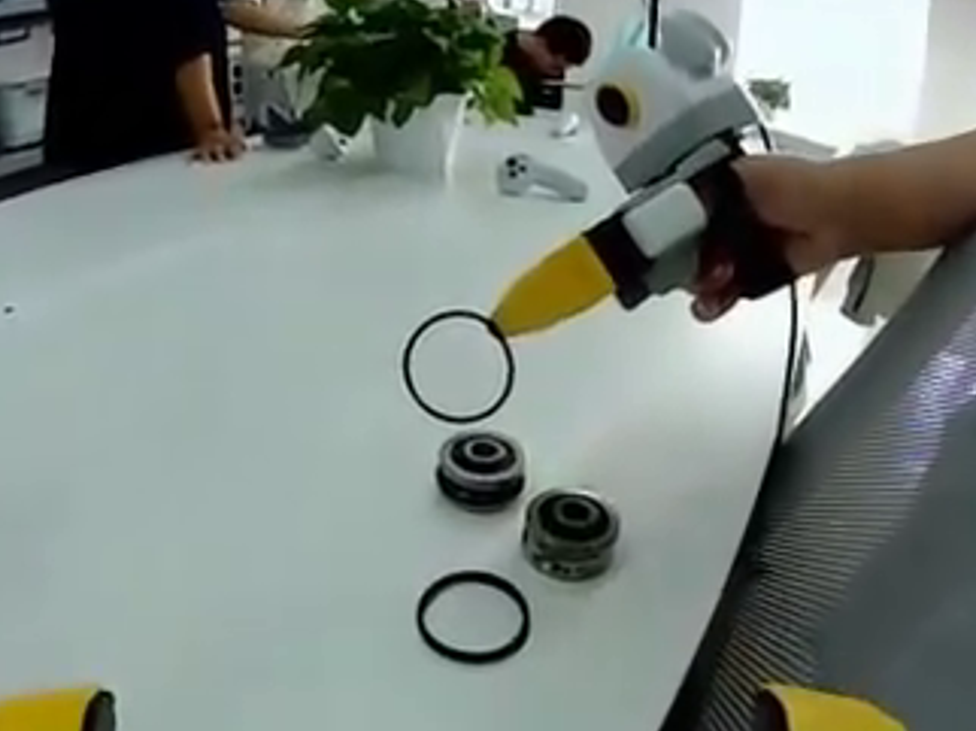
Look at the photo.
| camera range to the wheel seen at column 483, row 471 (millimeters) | 295 |
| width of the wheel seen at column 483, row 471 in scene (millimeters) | 41 |
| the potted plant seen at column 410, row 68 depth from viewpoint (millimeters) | 804 |
